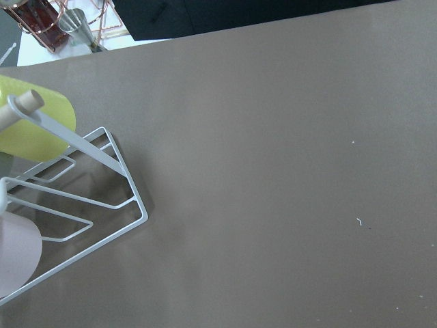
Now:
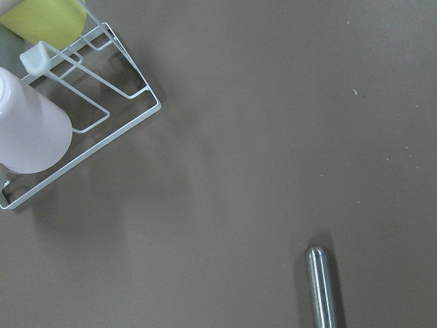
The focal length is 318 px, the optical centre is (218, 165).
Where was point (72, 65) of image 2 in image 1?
[67, 165]
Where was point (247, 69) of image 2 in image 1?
[241, 184]
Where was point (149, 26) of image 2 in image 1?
[147, 132]
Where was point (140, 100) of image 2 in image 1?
[127, 209]
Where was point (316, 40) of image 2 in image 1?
[318, 159]
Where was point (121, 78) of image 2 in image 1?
[112, 183]
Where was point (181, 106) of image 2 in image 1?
[169, 219]
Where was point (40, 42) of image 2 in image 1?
[1, 181]
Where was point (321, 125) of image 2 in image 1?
[319, 257]
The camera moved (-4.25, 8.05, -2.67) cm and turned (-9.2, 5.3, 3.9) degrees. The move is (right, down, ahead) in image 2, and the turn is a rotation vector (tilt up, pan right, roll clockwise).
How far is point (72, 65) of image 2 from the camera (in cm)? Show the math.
In image 1: (67, 165)
Lens distortion: small
Corrected for the turn = (67, 165) rotated by (9.2, -5.3, -3.9) degrees = (26, 124)
Parallax in y = 124 - 65 = 59 px
Pixels from centre = 124 - 165 = -41 px
Depth = (focal length * move down - pixels from centre * move ahead) / parallax = (318 * 8.05 - (-41) * (-2.67)) / 59 = (2559.9 - 109.47) / 59 = 2450.43 / 59 = 41.5 cm
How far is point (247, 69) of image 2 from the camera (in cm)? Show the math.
In image 1: (241, 184)
Lens distortion: small
Corrected for the turn = (241, 184) rotated by (9.2, -5.3, -3.9) degrees = (211, 132)
Parallax in y = 132 - 69 = 63 px
Pixels from centre = 132 - 165 = -33 px
Depth = (focal length * move down - pixels from centre * move ahead) / parallax = (318 * 8.05 - (-33) * (-2.67)) / 63 = (2559.9 - 88.11) / 63 = 2471.79 / 63 = 39.2 cm
